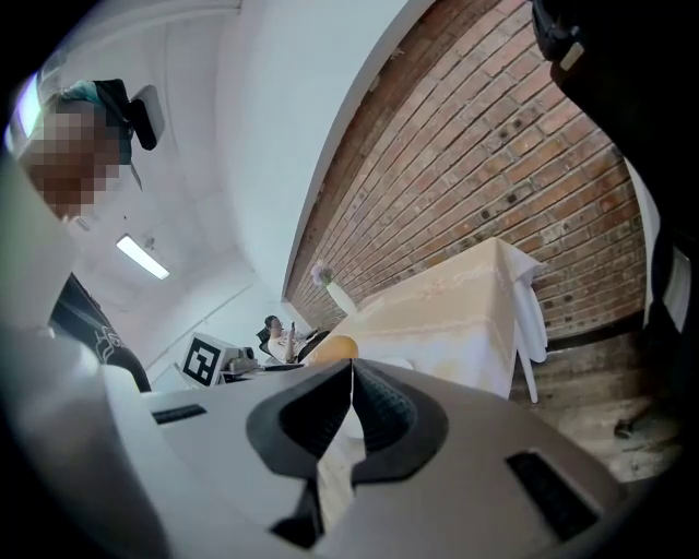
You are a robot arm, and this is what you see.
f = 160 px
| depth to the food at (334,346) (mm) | 217 |
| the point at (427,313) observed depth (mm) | 361 |
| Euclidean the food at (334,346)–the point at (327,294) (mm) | 1631 |
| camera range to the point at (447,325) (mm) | 274 |
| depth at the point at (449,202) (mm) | 547 |
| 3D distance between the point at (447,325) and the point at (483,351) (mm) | 98 |
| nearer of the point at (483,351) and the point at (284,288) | point at (483,351) |
